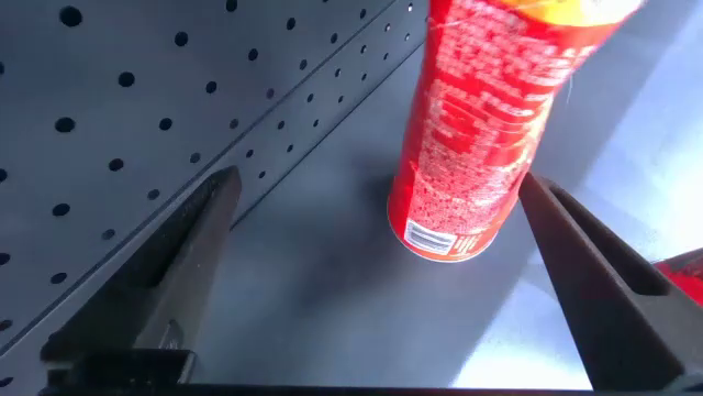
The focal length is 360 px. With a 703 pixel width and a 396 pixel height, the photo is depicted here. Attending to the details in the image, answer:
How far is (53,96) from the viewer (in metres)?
0.107

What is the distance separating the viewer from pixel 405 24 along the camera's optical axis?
0.880 feet

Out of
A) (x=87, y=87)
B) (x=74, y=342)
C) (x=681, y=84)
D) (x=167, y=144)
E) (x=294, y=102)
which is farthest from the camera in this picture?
(x=681, y=84)

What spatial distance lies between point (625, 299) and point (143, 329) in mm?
98

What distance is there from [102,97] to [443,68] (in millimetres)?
109

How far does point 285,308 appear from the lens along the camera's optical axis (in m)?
0.203

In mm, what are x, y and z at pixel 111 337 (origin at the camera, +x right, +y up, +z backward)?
(-45, -25, -67)

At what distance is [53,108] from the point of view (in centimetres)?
10.9

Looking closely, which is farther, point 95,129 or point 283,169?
point 283,169

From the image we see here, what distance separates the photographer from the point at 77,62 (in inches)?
4.20

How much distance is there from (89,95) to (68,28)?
0.021m

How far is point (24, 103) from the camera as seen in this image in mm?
102

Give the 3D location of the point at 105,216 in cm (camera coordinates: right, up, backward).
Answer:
(-9.8, -0.6, -14.3)

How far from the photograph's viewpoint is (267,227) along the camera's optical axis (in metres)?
0.226

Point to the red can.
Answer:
(478,132)

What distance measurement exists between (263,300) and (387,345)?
7.3 cm

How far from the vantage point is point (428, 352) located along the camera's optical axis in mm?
190

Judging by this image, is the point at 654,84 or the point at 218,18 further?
the point at 654,84
